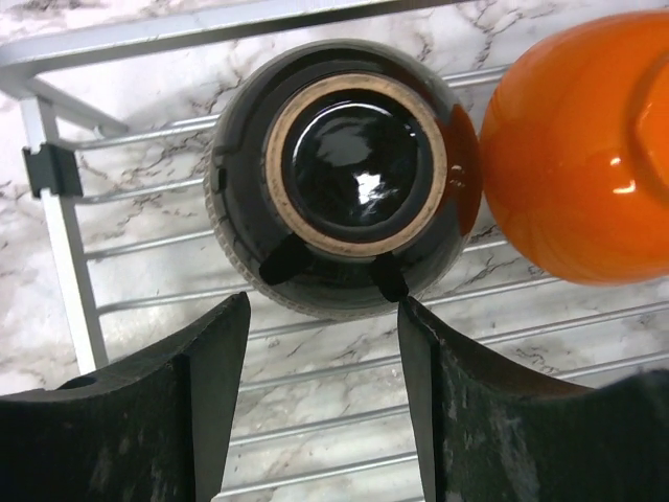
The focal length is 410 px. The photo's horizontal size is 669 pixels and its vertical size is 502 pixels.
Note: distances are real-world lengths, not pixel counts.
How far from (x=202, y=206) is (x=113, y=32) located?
0.108 m

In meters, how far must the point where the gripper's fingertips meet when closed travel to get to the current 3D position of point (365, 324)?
0.086

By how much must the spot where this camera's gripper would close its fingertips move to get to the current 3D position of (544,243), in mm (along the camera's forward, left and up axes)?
(19, -91, 24)

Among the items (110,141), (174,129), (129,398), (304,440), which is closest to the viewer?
(129,398)

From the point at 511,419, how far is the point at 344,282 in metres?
0.080

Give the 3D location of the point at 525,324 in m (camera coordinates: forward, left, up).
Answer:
(0.234, -0.108, -0.041)

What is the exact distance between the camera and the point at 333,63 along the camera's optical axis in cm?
12.0

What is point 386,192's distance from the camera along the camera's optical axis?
0.399 feet

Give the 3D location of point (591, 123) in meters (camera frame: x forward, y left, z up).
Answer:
(0.137, -0.086, 0.044)

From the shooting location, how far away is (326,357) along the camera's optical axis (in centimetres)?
22.9

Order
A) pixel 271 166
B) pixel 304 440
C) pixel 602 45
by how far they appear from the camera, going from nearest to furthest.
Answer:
pixel 271 166 → pixel 602 45 → pixel 304 440

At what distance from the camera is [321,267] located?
12.4 cm

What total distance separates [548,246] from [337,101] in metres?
0.108

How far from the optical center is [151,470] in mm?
74

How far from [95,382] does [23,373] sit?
0.647ft

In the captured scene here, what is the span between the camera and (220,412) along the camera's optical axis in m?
0.114

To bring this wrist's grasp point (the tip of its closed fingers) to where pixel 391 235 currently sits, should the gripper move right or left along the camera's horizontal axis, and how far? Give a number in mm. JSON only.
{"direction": "right", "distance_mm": 22}

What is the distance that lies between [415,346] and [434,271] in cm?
3.5

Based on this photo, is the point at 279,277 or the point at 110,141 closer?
the point at 279,277

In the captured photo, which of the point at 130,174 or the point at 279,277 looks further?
the point at 130,174

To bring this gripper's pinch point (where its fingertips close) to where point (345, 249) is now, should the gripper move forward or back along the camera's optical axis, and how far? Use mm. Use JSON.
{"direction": "back", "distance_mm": 27}

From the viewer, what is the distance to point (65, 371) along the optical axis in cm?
22.3

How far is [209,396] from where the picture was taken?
105 mm

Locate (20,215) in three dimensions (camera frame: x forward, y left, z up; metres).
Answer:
(0.218, 0.171, 0.020)

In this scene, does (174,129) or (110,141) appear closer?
(110,141)

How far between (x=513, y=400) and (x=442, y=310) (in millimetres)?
180

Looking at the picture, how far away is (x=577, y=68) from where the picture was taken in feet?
0.476
